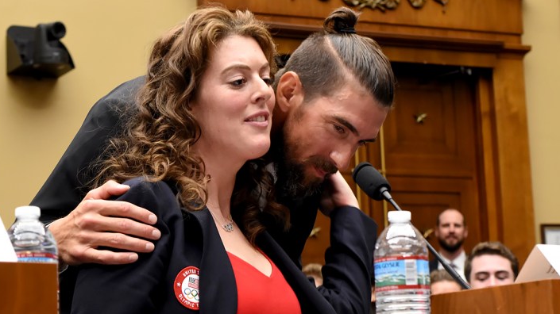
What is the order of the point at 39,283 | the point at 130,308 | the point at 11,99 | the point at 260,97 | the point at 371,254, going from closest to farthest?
the point at 39,283 < the point at 130,308 < the point at 260,97 < the point at 371,254 < the point at 11,99

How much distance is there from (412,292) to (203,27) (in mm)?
772

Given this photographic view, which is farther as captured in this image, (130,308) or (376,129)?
(376,129)

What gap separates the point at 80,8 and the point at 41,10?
0.73 ft

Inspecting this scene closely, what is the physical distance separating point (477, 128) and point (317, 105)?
438 cm

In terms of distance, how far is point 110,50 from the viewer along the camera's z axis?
19.1 feet

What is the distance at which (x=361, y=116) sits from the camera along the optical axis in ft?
8.26

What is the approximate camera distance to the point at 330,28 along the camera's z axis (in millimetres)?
2786

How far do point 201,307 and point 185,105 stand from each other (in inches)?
19.2

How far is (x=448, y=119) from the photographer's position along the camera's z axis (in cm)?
676

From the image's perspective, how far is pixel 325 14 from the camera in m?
6.18

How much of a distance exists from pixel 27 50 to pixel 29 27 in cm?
18

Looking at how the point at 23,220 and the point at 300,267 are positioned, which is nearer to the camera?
the point at 23,220

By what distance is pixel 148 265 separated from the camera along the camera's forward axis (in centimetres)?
181

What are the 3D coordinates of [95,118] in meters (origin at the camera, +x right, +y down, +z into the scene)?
(-0.43, -0.09, 2.35)

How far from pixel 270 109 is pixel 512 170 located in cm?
470

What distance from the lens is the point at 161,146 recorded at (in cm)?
206

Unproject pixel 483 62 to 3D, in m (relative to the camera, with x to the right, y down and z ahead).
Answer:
(1.35, -0.63, 6.62)

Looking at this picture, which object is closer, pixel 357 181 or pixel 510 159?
pixel 357 181

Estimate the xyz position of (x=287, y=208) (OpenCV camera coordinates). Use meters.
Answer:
(0.02, 0.12, 2.38)

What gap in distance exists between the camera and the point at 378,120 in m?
2.54

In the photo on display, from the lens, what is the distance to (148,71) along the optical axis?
2.24 m

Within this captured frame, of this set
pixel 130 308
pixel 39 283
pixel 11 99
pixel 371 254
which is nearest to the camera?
pixel 39 283
